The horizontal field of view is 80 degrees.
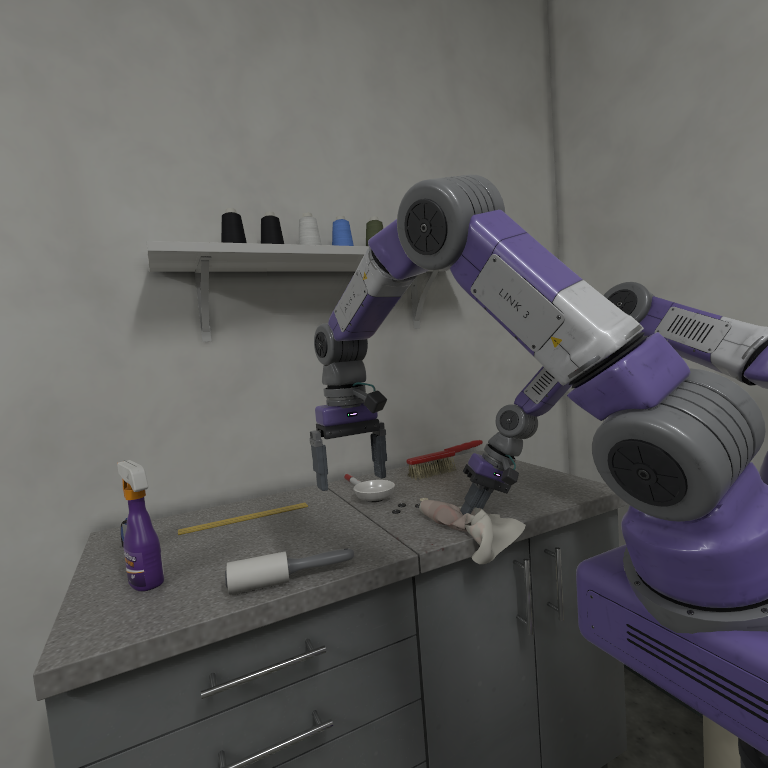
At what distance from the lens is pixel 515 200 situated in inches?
66.97

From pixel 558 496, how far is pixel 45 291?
132.7 cm

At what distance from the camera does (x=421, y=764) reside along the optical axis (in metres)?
0.934

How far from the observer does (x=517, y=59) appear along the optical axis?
1680 millimetres

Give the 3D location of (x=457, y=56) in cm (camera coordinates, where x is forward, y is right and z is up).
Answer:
(156.6, 25.1, 111.7)

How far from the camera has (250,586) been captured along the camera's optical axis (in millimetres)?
774

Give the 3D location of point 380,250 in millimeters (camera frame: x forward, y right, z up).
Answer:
(570, -4, 166)

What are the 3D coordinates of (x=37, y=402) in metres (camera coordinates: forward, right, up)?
(1.090, -0.822, -0.044)

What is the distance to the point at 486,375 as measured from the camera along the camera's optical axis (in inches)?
65.86

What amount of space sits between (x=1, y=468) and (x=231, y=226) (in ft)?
2.558

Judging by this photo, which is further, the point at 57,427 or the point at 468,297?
the point at 468,297

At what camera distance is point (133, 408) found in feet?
3.867

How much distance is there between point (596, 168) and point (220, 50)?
1.257 meters

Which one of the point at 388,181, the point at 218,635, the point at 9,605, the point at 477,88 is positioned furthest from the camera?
the point at 477,88

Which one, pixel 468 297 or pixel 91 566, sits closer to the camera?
pixel 91 566

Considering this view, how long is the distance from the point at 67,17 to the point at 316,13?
2.126 ft

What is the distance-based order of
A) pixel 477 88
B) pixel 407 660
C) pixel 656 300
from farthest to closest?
pixel 477 88, pixel 407 660, pixel 656 300

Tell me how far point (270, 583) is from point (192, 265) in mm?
785

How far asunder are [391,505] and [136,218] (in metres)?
0.972

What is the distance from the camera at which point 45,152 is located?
1078 mm

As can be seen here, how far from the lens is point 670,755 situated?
1359 millimetres

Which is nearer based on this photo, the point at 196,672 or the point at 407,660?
the point at 196,672

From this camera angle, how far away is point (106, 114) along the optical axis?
3.703 feet
